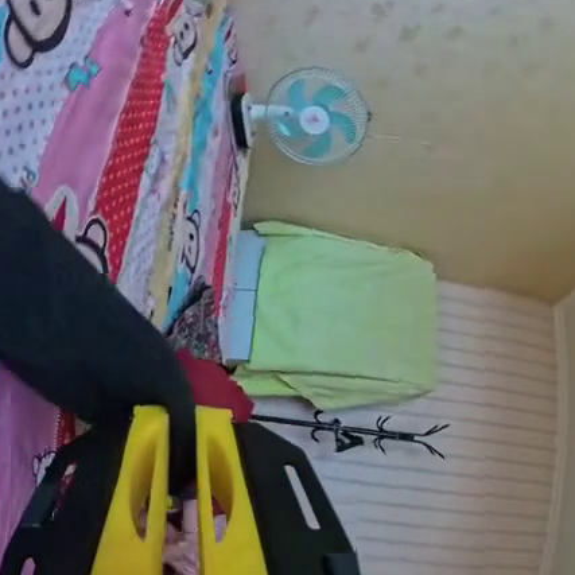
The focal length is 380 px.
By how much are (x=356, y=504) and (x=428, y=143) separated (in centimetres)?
193.3

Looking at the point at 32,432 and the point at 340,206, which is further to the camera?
the point at 340,206

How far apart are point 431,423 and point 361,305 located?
858 mm

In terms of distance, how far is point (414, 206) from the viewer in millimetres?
2009

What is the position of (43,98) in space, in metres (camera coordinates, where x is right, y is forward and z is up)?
(-0.237, 0.341, 0.224)

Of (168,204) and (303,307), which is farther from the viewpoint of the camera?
(303,307)

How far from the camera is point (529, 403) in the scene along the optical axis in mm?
2302

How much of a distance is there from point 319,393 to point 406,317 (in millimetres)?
660

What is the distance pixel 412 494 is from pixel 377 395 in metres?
0.673

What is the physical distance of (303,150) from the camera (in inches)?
54.44

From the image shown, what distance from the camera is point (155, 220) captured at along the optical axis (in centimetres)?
64.0

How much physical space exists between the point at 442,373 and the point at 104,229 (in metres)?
2.275

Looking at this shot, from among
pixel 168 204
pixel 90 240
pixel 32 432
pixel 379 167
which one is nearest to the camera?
pixel 32 432

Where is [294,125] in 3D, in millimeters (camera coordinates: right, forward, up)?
(44, 1333, 569)

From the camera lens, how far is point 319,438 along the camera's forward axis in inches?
83.18

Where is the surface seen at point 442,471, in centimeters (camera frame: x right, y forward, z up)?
(101.1, 209.5, -104.1)

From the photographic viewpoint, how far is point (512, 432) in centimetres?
221.8

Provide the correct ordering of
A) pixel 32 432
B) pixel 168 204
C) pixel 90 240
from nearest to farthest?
pixel 32 432
pixel 90 240
pixel 168 204

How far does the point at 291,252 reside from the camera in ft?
6.979

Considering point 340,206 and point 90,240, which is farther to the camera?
point 340,206

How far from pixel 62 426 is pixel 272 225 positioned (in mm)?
1856

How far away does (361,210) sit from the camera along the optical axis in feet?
6.794

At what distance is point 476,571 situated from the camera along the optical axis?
187.9 centimetres
